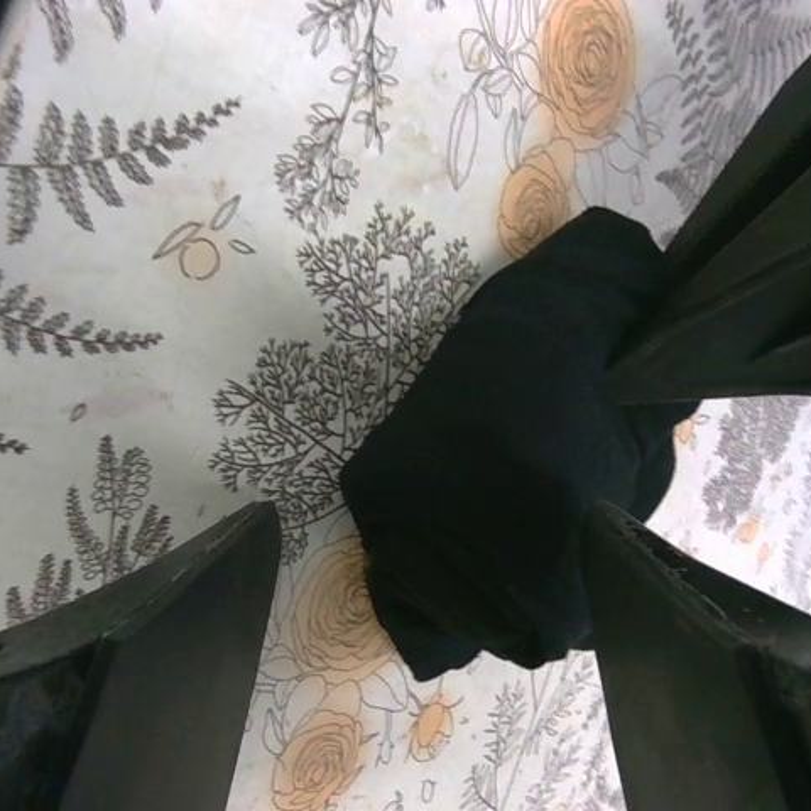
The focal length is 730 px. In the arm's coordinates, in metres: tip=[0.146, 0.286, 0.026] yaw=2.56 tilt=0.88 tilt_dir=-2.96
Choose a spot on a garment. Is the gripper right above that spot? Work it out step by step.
Garment: at (504, 448)
Where the gripper would land: (420, 503)
Gap right in the image ≈ 0.018 m
Gap up in the image ≈ 0.009 m
Image right, in the arm's axes = (cos(yaw), sin(yaw)) = (cos(2.56), sin(2.56)) = (-0.836, 0.549)
Image up, in the arm's axes = (-sin(yaw), cos(yaw)) = (-0.549, -0.836)
Move = gap right × image right + gap up × image up = 0.018 × (-0.836, 0.549) + 0.009 × (-0.549, -0.836) = (-0.020, 0.002) m
Goal = tip + move = (0.146, 0.286) + (-0.020, 0.002) = (0.126, 0.288) m
Distance to move = √((-0.020)² + 0.002²) = 0.02010 m
Lined up (within 0.02 m)? 0.02010 ≥ 0.02, so no
